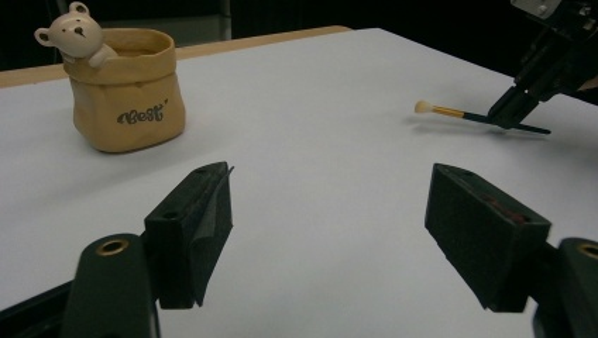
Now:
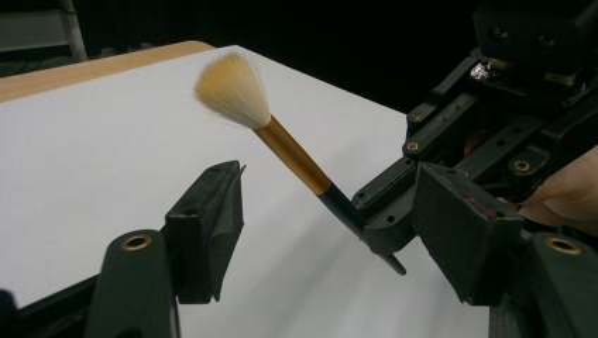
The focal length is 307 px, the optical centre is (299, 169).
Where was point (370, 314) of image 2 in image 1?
hidden
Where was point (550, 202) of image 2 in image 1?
out of view
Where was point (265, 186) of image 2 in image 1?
[417, 126]
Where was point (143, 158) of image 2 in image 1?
[316, 95]
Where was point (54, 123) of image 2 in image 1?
[252, 67]
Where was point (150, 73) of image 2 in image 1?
[312, 43]
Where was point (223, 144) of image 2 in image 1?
[377, 94]
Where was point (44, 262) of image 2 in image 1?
[264, 141]
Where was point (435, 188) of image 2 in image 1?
on the gripper
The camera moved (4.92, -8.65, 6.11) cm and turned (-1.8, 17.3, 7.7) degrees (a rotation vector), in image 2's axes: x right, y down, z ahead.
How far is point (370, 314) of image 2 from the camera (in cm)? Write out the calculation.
Same point in image 1: hidden, so can't triangulate
Depth ~ 22.0 cm
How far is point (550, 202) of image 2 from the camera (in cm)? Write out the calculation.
Same point in image 1: out of view, so can't triangulate
Depth ~ 17.3 cm
